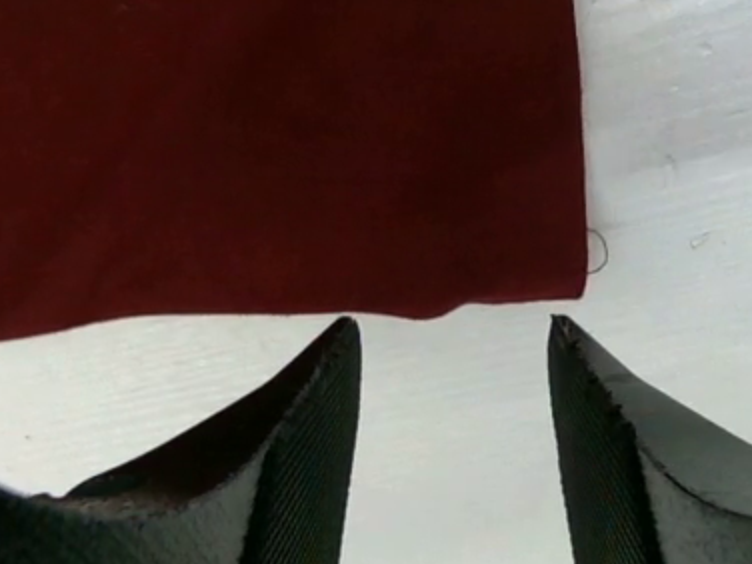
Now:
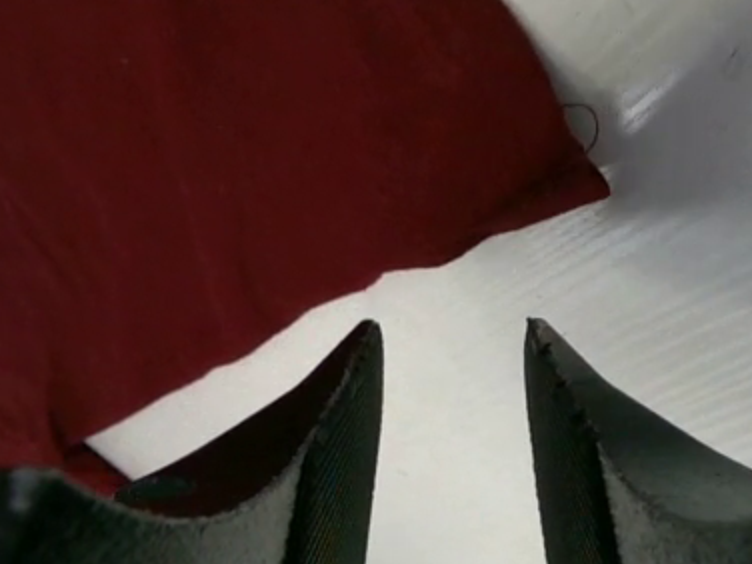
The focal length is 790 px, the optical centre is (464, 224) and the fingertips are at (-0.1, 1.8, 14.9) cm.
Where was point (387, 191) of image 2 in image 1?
[383, 241]
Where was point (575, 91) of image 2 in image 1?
[599, 221]
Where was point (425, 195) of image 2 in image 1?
[421, 255]
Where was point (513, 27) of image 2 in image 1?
[581, 161]
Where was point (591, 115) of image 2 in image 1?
[603, 246]
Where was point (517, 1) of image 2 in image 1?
[592, 143]
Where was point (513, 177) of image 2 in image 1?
[513, 265]
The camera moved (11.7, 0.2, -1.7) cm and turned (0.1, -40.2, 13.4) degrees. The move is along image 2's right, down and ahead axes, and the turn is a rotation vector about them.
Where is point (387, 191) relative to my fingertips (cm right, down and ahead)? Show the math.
In image 1: (383, 241)
Lens distortion: small
Without the rotation = (383, 241) rotated by (-0.1, 40.2, -13.4) degrees = (1006, 192)
Shift in x = 1006 - 387 = 619 px
Pixels from centre = 1006 - 464 = 542 px
Depth = (focal length * move right - pixels from centre * move ahead) / shift = (790 * 11.7 - 542 * (-1.7)) / 619 = (9243 - (-921.4)) / 619 = 10164.4 / 619 = 16.4 cm
Right of the camera = (x - centre x) * depth / focal length = (387 - 464) * 16.4 / 790 = -1.6 cm
Down from the camera = (y - centre y) * depth / focal length = (191 - 224) * 16.4 / 790 = -0.7 cm
Offset = (right, down, depth) - fingertips = (-1.6, -0.7, 16.4) - (-0.1, 1.8, 14.9) = (-1.5, -2.5, 1.5) cm
Between the fingers? no
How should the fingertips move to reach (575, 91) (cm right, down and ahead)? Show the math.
In image 1: (599, 221)
Lens distortion: small
Without the rotation = (599, 221) rotated by (-0.1, 40.2, -13.4) degrees = (1385, 83)
Shift in x = 1385 - 575 = 810 px
Pixels from centre = 1385 - 464 = 921 px
Depth = (focal length * move right - pixels from centre * move ahead) / shift = (790 * 11.7 - 921 * (-1.7)) / 810 = (9243 - (-1565.7)) / 810 = 10808.7 / 810 = 13.3 cm
Right of the camera = (x - centre x) * depth / focal length = (575 - 464) * 13.3 / 790 = 1.9 cm
Down from the camera = (y - centre y) * depth / focal length = (91 - 224) * 13.3 / 790 = -2.2 cm
Offset = (right, down, depth) - fingertips = (1.9, -2.2, 13.3) - (-0.1, 1.8, 14.9) = (2.0, -4.0, -1.6) cm
Between the fingers? no
